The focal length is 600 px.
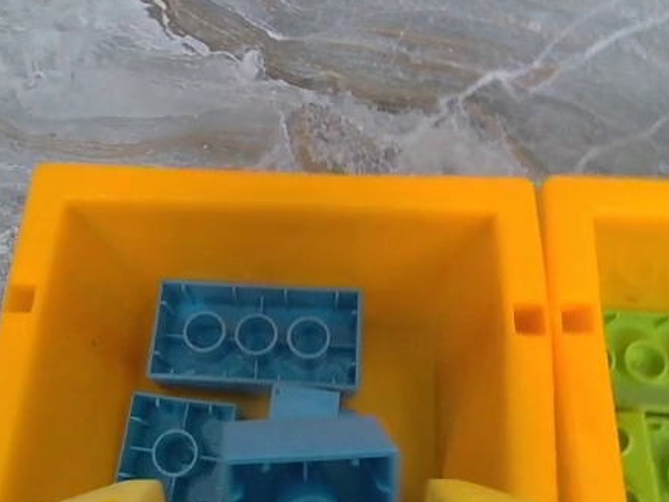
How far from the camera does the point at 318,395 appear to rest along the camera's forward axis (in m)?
0.166

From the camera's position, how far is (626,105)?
0.249 metres

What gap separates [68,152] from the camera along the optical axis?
235 millimetres

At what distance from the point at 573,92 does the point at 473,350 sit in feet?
0.476

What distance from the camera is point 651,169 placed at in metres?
0.237

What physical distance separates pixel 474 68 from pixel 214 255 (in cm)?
14.8

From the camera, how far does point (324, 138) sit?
0.240 m

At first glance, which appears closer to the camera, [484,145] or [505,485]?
[505,485]

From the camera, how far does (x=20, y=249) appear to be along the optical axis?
0.437ft

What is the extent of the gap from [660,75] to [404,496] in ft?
0.641

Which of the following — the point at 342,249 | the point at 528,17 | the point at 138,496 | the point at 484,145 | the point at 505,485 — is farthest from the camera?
the point at 528,17

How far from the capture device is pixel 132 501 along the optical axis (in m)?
0.077

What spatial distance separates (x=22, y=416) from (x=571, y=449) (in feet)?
0.367

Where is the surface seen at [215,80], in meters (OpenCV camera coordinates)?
(-0.050, -0.070, 0.251)

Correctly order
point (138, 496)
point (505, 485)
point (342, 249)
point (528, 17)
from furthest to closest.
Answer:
point (528, 17)
point (342, 249)
point (505, 485)
point (138, 496)

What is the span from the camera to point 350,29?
0.263 meters

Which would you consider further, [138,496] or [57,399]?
[57,399]

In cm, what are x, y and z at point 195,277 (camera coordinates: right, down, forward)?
(-4.2, 0.8, 18.0)

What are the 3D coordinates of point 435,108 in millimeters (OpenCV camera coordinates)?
(39, -56, 247)

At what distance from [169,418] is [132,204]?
0.067m

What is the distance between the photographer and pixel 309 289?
0.183 metres

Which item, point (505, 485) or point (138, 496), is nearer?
point (138, 496)

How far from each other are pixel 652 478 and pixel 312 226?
10.9cm
